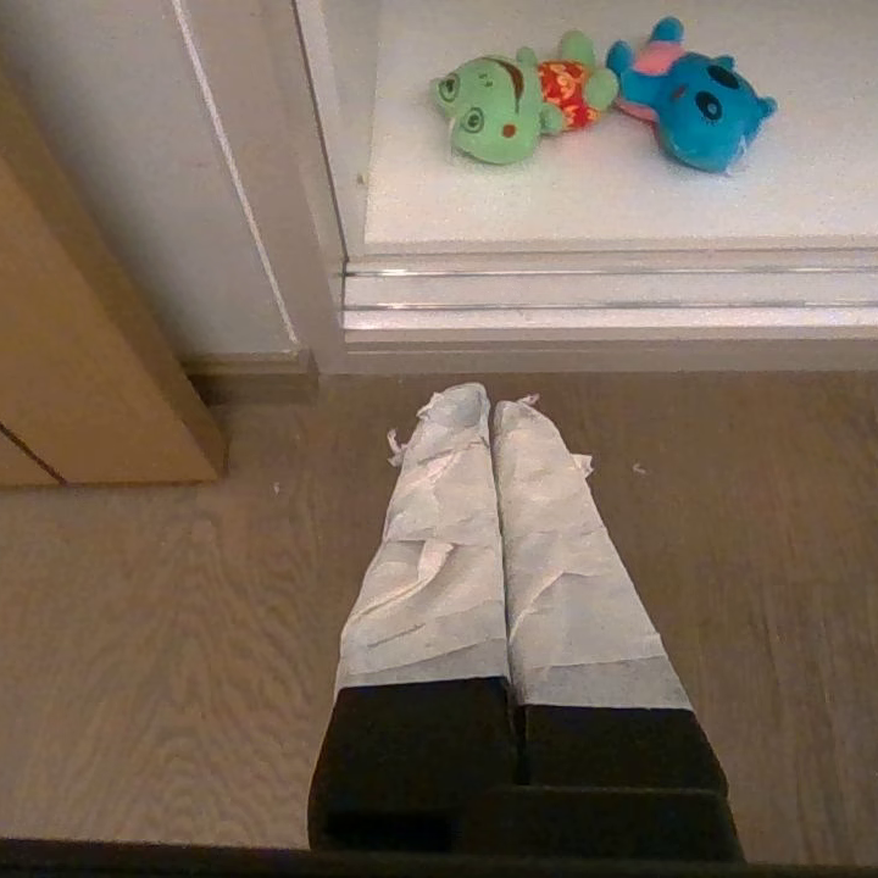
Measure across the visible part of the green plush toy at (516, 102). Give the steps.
Actual size ≈ 16.9 cm
Endpoints: (454, 124), (611, 70)
Size in pixels = √((611 − 454)² + (124 − 70)²) = 166 px
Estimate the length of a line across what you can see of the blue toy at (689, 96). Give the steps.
Actual size ≈ 15.0 cm
Endpoints: (640, 51), (745, 147)
Size in pixels = √((745 − 640)² + (147 − 51)²) = 142 px
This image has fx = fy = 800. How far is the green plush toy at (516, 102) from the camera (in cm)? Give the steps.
Depth = focal length × actual size ÷ size in pixels = 800 × 16.9 ÷ 166 = 81.4 cm
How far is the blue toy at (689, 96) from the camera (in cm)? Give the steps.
Depth = focal length × actual size ÷ size in pixels = 800 × 15.0 ÷ 142 = 84.5 cm
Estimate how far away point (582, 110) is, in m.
0.823
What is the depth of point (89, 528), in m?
0.794
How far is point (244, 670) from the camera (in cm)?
72.3
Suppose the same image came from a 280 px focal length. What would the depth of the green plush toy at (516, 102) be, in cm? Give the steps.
Depth = focal length × actual size ÷ size in pixels = 280 × 16.9 ÷ 166 = 28.5 cm
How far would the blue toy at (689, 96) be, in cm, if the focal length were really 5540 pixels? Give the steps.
Depth = focal length × actual size ÷ size in pixels = 5540 × 15.0 ÷ 142 = 585.2 cm
